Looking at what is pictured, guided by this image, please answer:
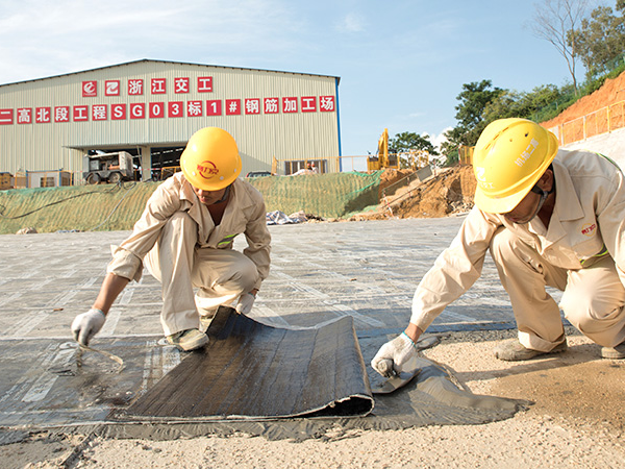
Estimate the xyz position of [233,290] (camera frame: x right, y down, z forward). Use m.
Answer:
(-0.44, 0.31, 2.73)

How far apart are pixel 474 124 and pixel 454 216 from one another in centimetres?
2683

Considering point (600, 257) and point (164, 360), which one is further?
point (164, 360)

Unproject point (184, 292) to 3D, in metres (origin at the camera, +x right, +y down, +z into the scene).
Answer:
(-0.60, 0.27, 2.34)

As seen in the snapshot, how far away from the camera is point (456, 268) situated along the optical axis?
1.77 meters

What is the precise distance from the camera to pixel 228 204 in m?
2.53

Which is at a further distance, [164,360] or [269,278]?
[269,278]

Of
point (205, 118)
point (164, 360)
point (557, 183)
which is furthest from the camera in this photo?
point (205, 118)

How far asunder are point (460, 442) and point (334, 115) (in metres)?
23.4

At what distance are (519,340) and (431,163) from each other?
21.0m

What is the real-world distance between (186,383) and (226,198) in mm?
1026

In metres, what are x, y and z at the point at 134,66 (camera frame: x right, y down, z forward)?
(-8.57, -8.14, 23.95)

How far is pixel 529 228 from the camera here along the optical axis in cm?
173

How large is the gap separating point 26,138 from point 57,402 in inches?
1063

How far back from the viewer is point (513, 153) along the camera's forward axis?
155 cm

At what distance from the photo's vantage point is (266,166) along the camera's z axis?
78.2 ft

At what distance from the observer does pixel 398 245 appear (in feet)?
21.5

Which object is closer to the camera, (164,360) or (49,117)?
(164,360)

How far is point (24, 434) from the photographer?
148cm

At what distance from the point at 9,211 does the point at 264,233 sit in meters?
19.4

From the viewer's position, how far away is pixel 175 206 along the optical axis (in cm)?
236

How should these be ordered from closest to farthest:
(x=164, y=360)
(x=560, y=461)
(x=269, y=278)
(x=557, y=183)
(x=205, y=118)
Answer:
(x=560, y=461) → (x=557, y=183) → (x=164, y=360) → (x=269, y=278) → (x=205, y=118)

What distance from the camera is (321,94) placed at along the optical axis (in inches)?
941
